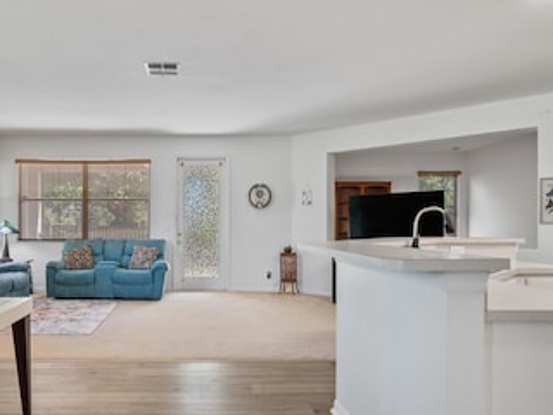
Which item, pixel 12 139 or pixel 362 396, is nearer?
pixel 362 396

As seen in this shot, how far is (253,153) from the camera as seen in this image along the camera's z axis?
8187mm

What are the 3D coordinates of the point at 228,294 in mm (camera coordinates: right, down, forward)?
(-801, 1394, 7621)

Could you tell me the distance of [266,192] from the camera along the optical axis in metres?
8.14

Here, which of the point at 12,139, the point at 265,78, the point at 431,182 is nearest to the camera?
the point at 265,78

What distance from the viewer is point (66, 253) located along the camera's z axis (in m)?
6.99

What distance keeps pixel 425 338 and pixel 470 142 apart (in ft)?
20.4

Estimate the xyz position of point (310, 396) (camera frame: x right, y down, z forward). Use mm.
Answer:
(194, 1244, 3214)

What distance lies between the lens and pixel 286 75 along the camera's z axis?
4.79 meters

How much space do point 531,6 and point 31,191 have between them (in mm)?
6990

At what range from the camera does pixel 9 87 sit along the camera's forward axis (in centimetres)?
471

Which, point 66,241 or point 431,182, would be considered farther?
point 431,182

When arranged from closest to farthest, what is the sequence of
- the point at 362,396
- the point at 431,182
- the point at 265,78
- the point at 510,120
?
the point at 362,396, the point at 265,78, the point at 510,120, the point at 431,182

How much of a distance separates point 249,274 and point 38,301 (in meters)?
3.38

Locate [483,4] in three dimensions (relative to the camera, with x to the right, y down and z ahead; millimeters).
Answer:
(1275, -1296, 3490)

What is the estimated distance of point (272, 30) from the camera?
12.0 ft

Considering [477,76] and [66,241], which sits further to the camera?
[66,241]

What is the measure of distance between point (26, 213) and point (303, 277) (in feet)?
15.4

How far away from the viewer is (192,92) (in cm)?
522

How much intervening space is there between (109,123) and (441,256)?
5.74m

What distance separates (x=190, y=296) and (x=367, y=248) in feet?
17.5

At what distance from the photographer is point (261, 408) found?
9.69 ft

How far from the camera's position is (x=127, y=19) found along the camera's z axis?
329 cm
